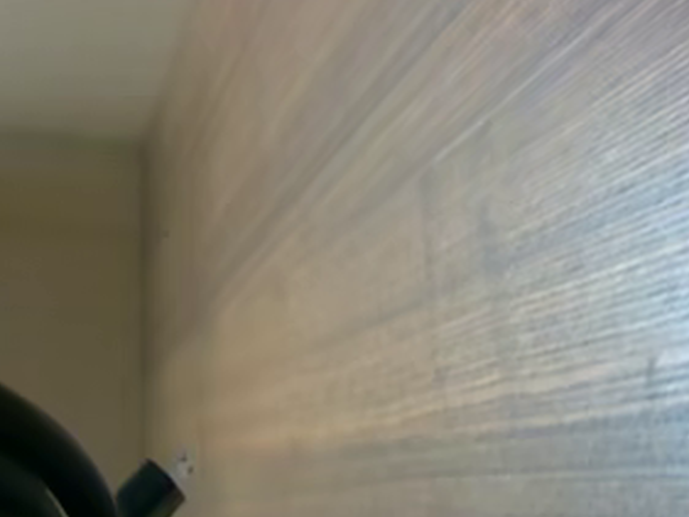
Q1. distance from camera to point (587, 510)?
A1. Close to 22.5 centimetres.

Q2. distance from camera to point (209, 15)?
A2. Close to 64.2 centimetres.

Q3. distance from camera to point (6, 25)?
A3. Close to 68.3 centimetres.

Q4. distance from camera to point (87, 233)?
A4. Close to 87.8 centimetres.

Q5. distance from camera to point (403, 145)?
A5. Close to 33.8 centimetres.

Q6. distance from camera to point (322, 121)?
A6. Close to 42.1 centimetres.

